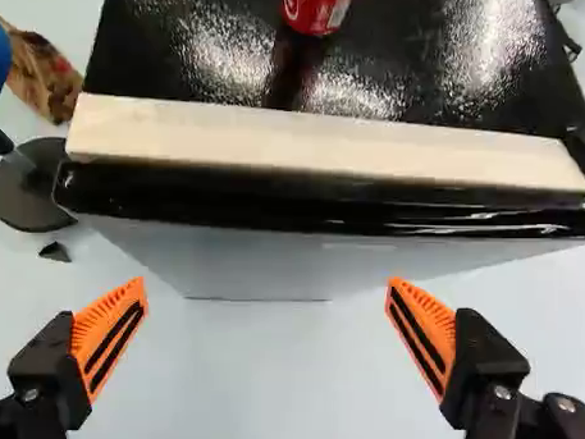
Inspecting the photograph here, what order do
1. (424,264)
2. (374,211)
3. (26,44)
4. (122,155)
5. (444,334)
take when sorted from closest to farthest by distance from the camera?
1. (444,334)
2. (122,155)
3. (374,211)
4. (424,264)
5. (26,44)

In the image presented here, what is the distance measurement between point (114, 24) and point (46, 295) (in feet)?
2.89

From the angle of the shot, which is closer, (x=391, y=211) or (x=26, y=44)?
(x=391, y=211)

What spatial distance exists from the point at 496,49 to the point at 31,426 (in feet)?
1.46

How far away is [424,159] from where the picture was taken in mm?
258

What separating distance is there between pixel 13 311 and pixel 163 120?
0.94 meters

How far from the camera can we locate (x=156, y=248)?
11.72 inches

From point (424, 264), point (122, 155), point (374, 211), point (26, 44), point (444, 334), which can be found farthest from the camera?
point (26, 44)

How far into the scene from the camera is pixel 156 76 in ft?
0.77

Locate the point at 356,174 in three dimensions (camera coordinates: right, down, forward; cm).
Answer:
(4.8, -3.4, 24.1)

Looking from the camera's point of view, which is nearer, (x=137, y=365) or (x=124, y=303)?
(x=124, y=303)

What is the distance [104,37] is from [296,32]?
165 millimetres

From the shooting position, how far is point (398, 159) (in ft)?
0.83

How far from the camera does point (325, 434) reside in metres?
0.89

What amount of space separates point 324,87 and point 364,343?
3.003ft

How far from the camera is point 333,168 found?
0.777 feet

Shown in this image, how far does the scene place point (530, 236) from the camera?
0.28 m

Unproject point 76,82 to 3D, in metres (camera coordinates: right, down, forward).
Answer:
(-0.690, -0.438, 0.909)

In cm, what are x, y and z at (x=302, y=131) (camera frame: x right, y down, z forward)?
(0.8, -6.9, 24.2)

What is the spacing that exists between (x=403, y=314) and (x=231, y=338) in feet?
2.71

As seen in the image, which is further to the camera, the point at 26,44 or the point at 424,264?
the point at 26,44

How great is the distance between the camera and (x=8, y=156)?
687 millimetres

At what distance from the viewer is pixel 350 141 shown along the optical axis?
9.77 inches
